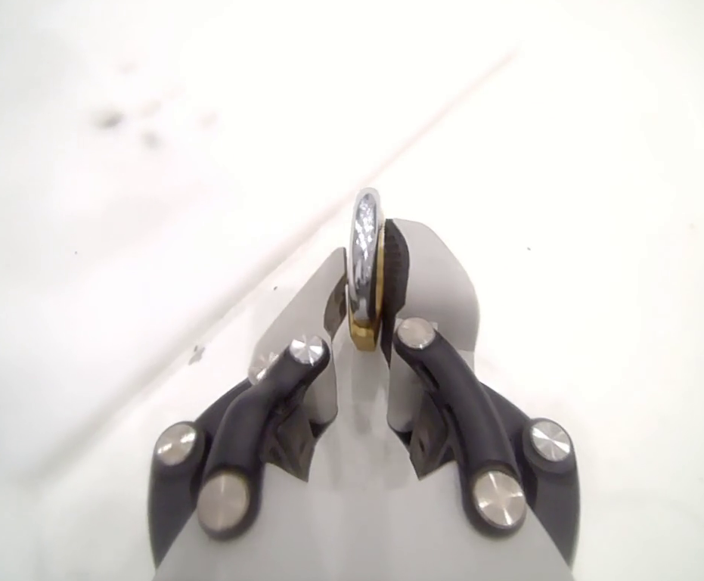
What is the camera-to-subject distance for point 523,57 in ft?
0.607

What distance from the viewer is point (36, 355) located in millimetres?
151

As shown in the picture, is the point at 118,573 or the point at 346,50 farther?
the point at 346,50

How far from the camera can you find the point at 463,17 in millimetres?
193

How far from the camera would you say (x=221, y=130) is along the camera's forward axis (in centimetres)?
17.9

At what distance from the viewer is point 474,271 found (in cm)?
15.9

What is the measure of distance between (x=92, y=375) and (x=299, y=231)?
0.329 feet

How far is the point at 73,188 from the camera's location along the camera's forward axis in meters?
0.171

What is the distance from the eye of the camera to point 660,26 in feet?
0.615

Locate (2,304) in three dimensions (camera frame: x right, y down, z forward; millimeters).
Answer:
(-149, 6, 157)

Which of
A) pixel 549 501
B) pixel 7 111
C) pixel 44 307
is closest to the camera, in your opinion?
pixel 549 501

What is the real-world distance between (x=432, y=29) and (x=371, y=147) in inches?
3.54

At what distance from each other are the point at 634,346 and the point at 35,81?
1.088ft

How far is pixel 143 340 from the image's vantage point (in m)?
0.153

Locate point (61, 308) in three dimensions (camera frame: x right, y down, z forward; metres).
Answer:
(-0.122, 0.008, 0.156)

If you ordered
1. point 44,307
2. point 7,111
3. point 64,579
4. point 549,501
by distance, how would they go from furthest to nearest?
point 7,111
point 44,307
point 64,579
point 549,501

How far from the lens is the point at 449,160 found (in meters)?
0.172

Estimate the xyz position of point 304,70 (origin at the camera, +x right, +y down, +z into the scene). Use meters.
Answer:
(-0.026, -0.118, 0.187)

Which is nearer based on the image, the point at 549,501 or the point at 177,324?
the point at 549,501

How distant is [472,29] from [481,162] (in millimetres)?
91

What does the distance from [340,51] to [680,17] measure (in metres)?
0.218

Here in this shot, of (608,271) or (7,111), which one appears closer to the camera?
(608,271)

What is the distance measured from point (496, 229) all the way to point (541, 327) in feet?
0.157
